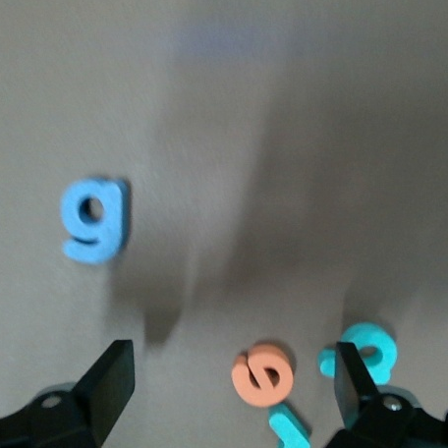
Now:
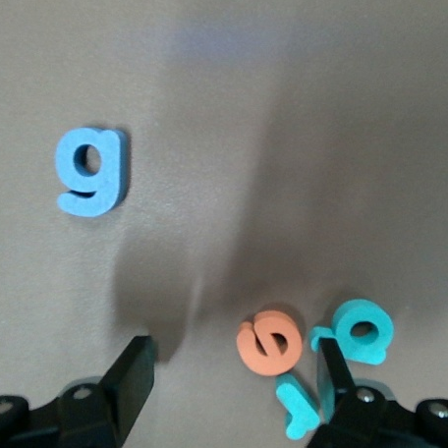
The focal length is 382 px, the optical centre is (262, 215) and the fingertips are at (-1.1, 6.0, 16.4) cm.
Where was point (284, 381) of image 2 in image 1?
[276, 411]
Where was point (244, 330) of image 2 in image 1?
[238, 364]
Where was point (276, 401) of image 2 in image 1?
[269, 430]
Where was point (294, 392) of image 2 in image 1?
[286, 421]
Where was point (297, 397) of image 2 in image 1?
[289, 426]
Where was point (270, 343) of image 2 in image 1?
[263, 377]
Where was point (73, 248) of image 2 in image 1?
[78, 289]
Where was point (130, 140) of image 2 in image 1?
[130, 189]
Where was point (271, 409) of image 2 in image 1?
[264, 436]
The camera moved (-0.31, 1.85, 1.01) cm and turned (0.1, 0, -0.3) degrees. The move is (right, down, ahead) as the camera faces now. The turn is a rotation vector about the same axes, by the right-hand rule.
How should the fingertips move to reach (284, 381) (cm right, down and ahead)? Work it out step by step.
Same point in image 1: (276, 411)
Lens distortion: small
Corrected for the turn = (276, 411) rotated by (-0.1, 0, 0.3) degrees = (275, 412)
Disparity in y = 412 - 381 = 31 px
Pixels from centre = 412 - 215 = 197 px
Depth = (focal length * move down - pixels from centre * move ahead) / disparity = (382 * 1.85 - 197 * 1.01) / 31 = (706.7 - 198.97) / 31 = 507.73 / 31 = 16.4 cm
Right of the camera = (x - centre x) * depth / focal length = (284 - 262) * 16.4 / 382 = 0.9 cm
Down from the camera = (y - centre y) * depth / focal length = (381 - 215) * 16.4 / 382 = 7.1 cm
Offset = (right, down, depth) - fingertips = (0.9, 7.1, 16.4) - (-1.1, 6.0, 16.4) = (2.0, 1.1, 0.0) cm
Is that point where the fingertips would close? maybe
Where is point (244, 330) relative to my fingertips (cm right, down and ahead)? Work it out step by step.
Same point in image 1: (238, 364)
Lens distortion: small
Corrected for the turn = (238, 364) rotated by (-0.1, 0, 0.3) degrees = (237, 365)
Disparity in y = 365 - 330 = 35 px
Pixels from centre = 365 - 215 = 150 px
Depth = (focal length * move down - pixels from centre * move ahead) / disparity = (382 * 1.85 - 150 * 1.01) / 35 = (706.7 - 151.5) / 35 = 555.2 / 35 = 15.9 cm
Right of the camera = (x - centre x) * depth / focal length = (244 - 262) * 15.9 / 382 = -0.7 cm
Down from the camera = (y - centre y) * depth / focal length = (330 - 215) * 15.9 / 382 = 4.8 cm
Offset = (right, down, depth) - fingertips = (-0.7, 4.8, 15.9) - (-1.1, 6.0, 16.4) = (0.4, -1.2, -0.5) cm
Is that point where the fingertips would close? maybe
